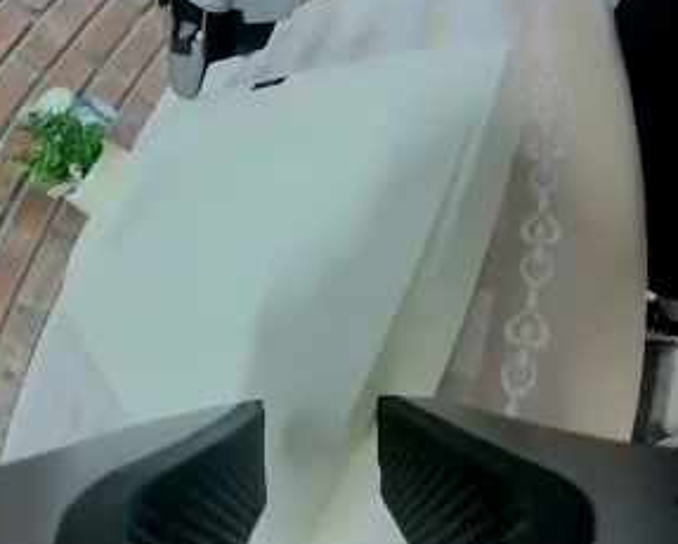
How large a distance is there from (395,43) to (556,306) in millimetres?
259

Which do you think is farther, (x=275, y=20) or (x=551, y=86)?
(x=275, y=20)

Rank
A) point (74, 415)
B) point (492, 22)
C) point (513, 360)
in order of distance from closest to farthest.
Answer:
point (513, 360), point (492, 22), point (74, 415)

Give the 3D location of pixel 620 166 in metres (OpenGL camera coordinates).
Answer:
(0.150, 0.052, -0.158)

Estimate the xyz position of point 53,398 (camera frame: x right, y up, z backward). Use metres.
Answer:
(-0.348, -0.166, -0.359)

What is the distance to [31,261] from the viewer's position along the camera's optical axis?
1.322 ft

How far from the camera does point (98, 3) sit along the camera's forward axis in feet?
1.289

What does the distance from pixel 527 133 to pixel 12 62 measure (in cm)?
60.6

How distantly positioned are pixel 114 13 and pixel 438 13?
507 millimetres

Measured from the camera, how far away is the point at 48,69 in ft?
1.203

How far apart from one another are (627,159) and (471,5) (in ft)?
0.658

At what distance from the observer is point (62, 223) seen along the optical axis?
432mm

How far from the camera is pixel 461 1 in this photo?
0.260m

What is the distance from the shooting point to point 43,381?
381mm

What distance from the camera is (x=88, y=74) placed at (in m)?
0.416

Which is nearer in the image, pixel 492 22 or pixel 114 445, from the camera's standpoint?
pixel 114 445

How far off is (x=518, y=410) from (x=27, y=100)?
2.040 feet

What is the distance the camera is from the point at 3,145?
344mm

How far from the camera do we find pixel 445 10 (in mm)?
266

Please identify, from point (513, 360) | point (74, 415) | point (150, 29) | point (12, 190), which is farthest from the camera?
point (150, 29)

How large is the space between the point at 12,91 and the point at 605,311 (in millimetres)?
647

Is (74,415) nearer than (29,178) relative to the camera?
Yes

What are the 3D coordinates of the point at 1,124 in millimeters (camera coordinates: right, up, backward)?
(-451, 187, -334)
